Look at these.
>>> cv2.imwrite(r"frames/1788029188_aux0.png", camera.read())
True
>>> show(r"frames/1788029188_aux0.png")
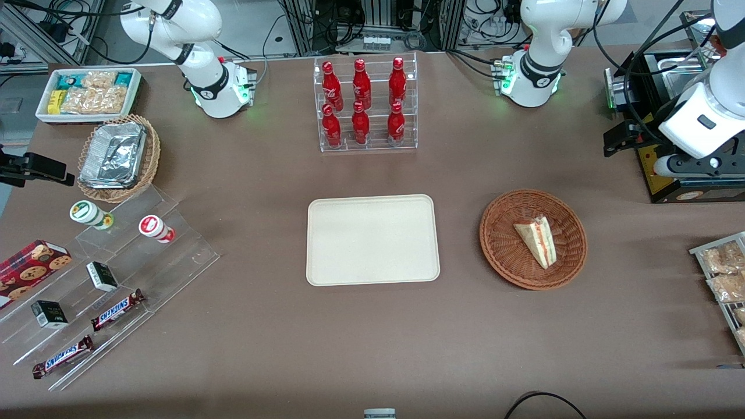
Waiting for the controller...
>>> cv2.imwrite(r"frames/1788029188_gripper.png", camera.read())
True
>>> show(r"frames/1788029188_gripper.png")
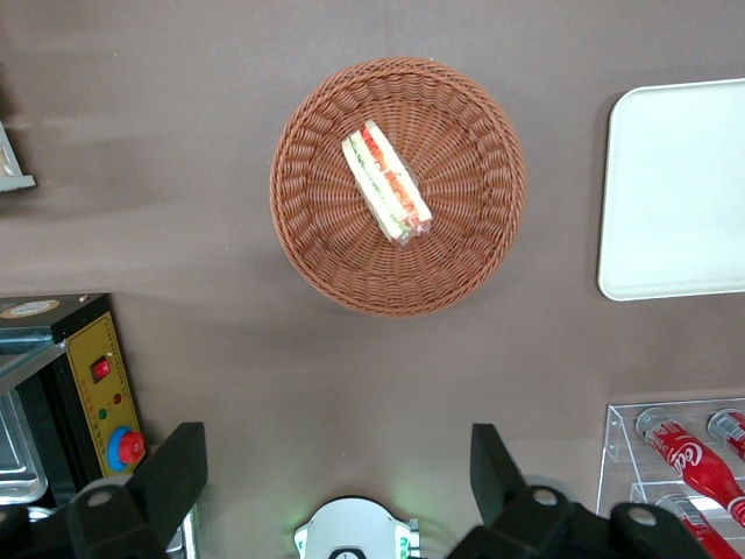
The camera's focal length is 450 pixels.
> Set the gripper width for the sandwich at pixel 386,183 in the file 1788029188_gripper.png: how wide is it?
Approx. 5.3 cm
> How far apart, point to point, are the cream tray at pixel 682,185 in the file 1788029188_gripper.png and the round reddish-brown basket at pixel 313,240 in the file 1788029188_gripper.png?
Approx. 46.9 cm
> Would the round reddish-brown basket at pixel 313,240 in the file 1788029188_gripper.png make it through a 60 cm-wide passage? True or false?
True
